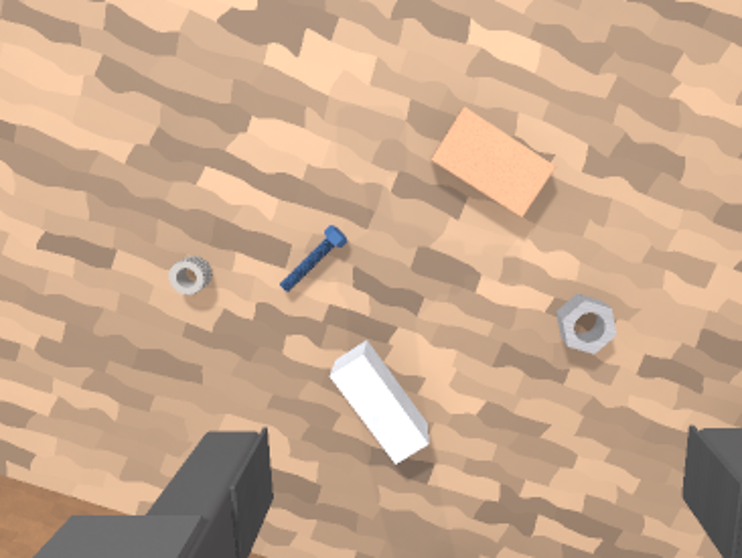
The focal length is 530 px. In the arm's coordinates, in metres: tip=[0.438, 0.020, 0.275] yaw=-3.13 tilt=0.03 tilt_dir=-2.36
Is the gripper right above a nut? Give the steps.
Nut: pixel (595, 333)
Where the gripper would land: (436, 240)
Gap right in the image ≈ 0.124 m
Gap up in the image ≈ -0.075 m
Image right, in the arm's axes = (cos(yaw), sin(yaw)) = (cos(-3.13), sin(-3.13)) = (-1.000, -0.012)
Image up, in the arm's axes = (-sin(yaw), cos(yaw)) = (0.012, -1.000)
Move = gap right × image right + gap up × image up = 0.124 × (-1.000, -0.012) + (-0.075) × (0.012, -1.000) = (-0.125, 0.074) m
Target = tip + move = (0.438, 0.020) + (-0.125, 0.074) = (0.313, 0.094) m
Distance to move = √((-0.125)² + 0.074²) = 0.145 m
Lined up (within 0.02 m)? 0.145 ≥ 0.02, so no
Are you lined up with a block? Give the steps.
Block: pixel (380, 402)
Where the gripper would land: (436, 240)
Gap right in the image ≈ -0.045 m
Gap up in the image ≈ -0.119 m
Image right, in the arm's axes = (cos(yaw), sin(yaw)) = (cos(-3.13), sin(-3.13)) = (-1.000, -0.012)
Image up, in the arm's axes = (-sin(yaw), cos(yaw)) = (0.012, -1.000)
Move = gap right × image right + gap up × image up = -0.045 × (-1.000, -0.012) + (-0.119) × (0.012, -1.000) = (0.044, 0.120) m
Target = tip + move = (0.438, 0.020) + (0.044, 0.120) = (0.482, 0.140) m
Distance to move = √(0.044² + 0.120²) = 0.128 m
Lined up (within 0.02 m)? 0.128 ≥ 0.02, so no
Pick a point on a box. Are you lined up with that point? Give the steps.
Box: pixel (493, 163)
Where the gripper would land: (436, 240)
Gap right in the image ≈ 0.042 m
Gap up in the image ≈ 0.060 m
Image right, in the arm's axes = (cos(yaw), sin(yaw)) = (cos(-3.13), sin(-3.13)) = (-1.000, -0.012)
Image up, in the arm's axes = (-sin(yaw), cos(yaw)) = (0.012, -1.000)
Move = gap right × image right + gap up × image up = 0.042 × (-1.000, -0.012) + 0.060 × (0.012, -1.000) = (-0.041, -0.061) m
Target = tip + move = (0.438, 0.020) + (-0.041, -0.061) = (0.397, -0.041) m
Distance to move = √((-0.041)² + (-0.061)²) = 0.073 m
Lined up (within 0.02 m)? 0.073 ≥ 0.02, so no
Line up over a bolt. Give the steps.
Bolt: pixel (315, 256)
Where the gripper would land: (436, 240)
Gap right in the image ≈ -0.092 m
Gap up in the image ≈ -0.008 m
Image right, in the arm's axes = (cos(yaw), sin(yaw)) = (cos(-3.13), sin(-3.13)) = (-1.000, -0.012)
Image up, in the arm's axes = (-sin(yaw), cos(yaw)) = (0.012, -1.000)
Move = gap right × image right + gap up × image up = -0.092 × (-1.000, -0.012) + (-0.008) × (0.012, -1.000) = (0.092, 0.009) m
Target = tip + move = (0.438, 0.020) + (0.092, 0.009) = (0.530, 0.029) m
Distance to move = √(0.092² + 0.009²) = 0.092 m
Lined up before moving (within 0.02 m)? 0.092 ≥ 0.02, so no
